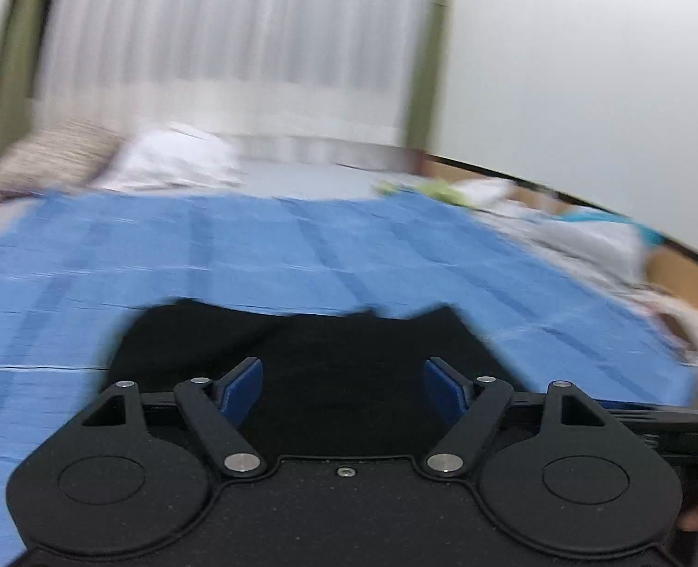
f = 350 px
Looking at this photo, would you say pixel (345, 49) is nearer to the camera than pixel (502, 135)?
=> no
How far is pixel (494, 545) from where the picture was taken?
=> 4 centimetres
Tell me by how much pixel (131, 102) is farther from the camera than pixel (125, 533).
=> 121 centimetres
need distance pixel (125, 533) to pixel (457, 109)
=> 176 centimetres
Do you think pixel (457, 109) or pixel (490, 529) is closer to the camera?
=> pixel (490, 529)
